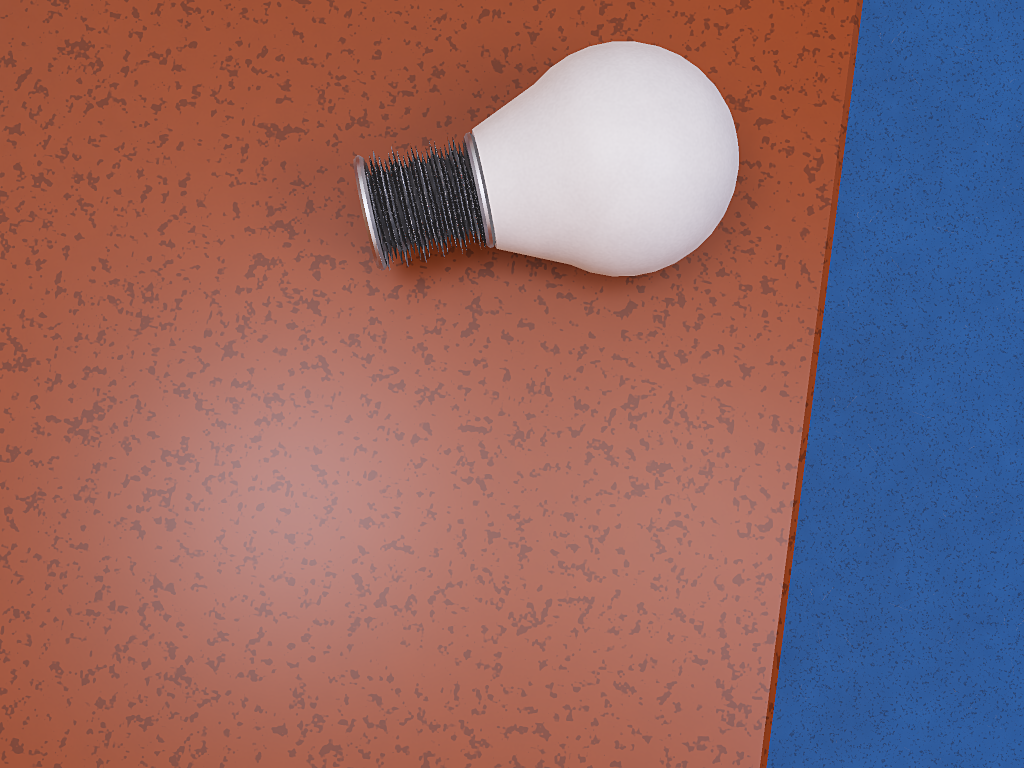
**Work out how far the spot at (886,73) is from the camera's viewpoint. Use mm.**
Estimated at 1162 millimeters.

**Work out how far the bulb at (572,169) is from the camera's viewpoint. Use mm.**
Estimated at 247 millimeters.

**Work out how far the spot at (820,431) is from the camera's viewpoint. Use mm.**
Estimated at 1125 millimeters.

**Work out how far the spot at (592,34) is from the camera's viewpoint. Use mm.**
Estimated at 297 millimeters.

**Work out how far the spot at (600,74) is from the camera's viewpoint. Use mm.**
Estimated at 248 millimeters.

